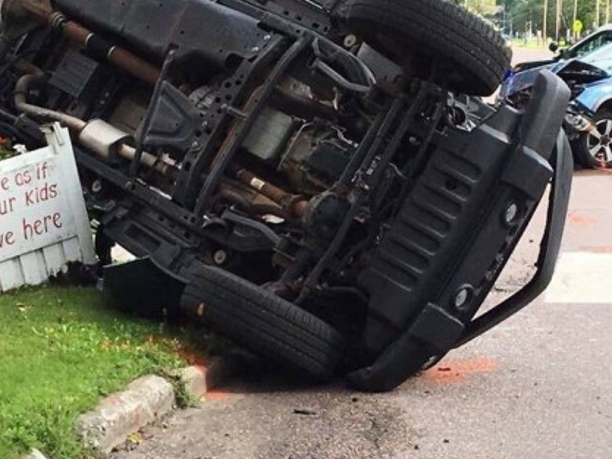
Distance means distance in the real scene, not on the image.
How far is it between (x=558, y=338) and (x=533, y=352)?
49 centimetres

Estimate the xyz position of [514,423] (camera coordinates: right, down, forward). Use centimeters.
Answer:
(101, 94, 681)

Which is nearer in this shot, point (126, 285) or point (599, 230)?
point (126, 285)

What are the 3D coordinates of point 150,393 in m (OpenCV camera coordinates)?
(-0.73, 0.78, 6.59)

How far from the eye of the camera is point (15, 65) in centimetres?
902

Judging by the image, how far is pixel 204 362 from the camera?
7.37 metres

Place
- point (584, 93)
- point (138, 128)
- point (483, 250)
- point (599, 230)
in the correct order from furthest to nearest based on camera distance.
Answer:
point (584, 93), point (599, 230), point (138, 128), point (483, 250)

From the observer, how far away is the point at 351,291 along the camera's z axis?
7240mm

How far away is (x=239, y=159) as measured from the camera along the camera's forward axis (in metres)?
7.90

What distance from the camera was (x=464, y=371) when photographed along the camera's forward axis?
7925 millimetres

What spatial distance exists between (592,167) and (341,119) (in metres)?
11.6

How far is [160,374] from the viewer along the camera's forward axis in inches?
272

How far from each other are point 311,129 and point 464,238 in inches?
48.1

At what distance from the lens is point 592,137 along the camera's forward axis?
1852cm

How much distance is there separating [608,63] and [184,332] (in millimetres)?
12870

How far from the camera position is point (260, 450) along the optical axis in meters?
6.19

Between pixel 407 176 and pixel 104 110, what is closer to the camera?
pixel 407 176

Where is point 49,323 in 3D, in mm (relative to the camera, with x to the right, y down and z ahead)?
(-1377, 504, 7491)

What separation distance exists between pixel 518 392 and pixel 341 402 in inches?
40.9

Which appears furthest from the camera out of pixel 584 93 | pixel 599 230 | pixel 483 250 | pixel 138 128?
pixel 584 93

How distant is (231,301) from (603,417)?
1.94 metres

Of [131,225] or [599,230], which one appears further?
[599,230]

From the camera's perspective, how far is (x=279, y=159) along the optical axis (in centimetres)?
780
